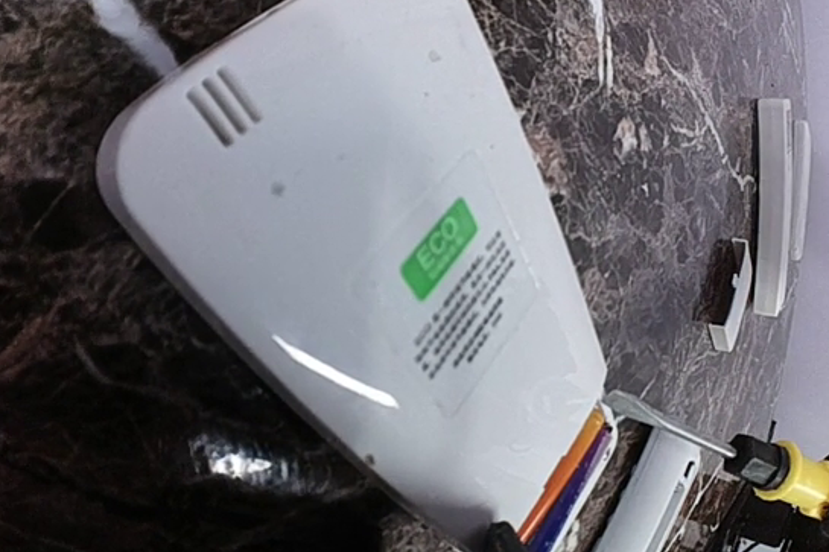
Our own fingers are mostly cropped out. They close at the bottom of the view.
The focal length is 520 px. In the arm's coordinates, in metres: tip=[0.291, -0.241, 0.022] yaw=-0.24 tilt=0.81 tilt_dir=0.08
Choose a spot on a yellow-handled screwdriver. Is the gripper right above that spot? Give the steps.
Yellow-handled screwdriver: at (784, 476)
Where the gripper would land: (401, 523)
Gap right in the picture ≈ 0.091 m
Gap up in the picture ≈ -0.014 m (measured parallel to the ground, though from here the point appears above the landing spot)
Picture right, in the arm's axes = (cos(yaw), sin(yaw)) = (cos(-0.24), sin(-0.24)) = (0.971, -0.238)
Picture up, in the arm's axes = (-sin(yaw), cos(yaw)) = (0.238, 0.971)
Move = gap right × picture right + gap up × picture up = 0.091 × (0.971, -0.238) + (-0.014) × (0.238, 0.971) = (0.085, -0.035) m
Goal = tip + move = (0.291, -0.241) + (0.085, -0.035) = (0.376, -0.276) m
Distance to move = √(0.085² + (-0.035)²) = 0.092 m
Lined up (within 0.02 m)? 0.092 ≥ 0.02, so no
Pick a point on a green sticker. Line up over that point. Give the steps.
Green sticker: at (446, 241)
Where the gripper would land: (401, 523)
Gap right in the picture ≈ -0.006 m (measured parallel to the ground, though from here the point appears right of the landing spot)
Gap up in the picture ≈ 0.061 m
Picture right, in the arm's axes = (cos(yaw), sin(yaw)) = (cos(-0.24), sin(-0.24)) = (0.971, -0.238)
Picture up, in the arm's axes = (-sin(yaw), cos(yaw)) = (0.238, 0.971)
Move = gap right × picture right + gap up × picture up = -0.006 × (0.971, -0.238) + 0.061 × (0.238, 0.971) = (0.009, 0.061) m
Goal = tip + move = (0.291, -0.241) + (0.009, 0.061) = (0.300, -0.180) m
Distance to move = √(0.009² + 0.061²) = 0.062 m
Already lined up (within 0.02 m)? 0.062 ≥ 0.02, so no
